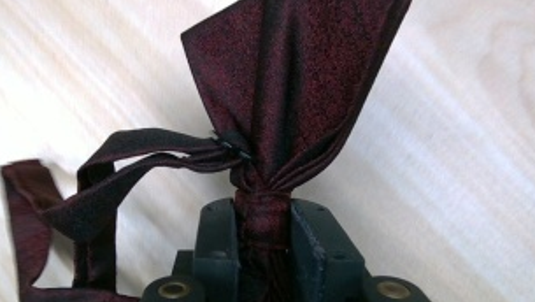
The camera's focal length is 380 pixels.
Q: width of the knot at 262,206? [centimetres]
A: About 1.3 cm
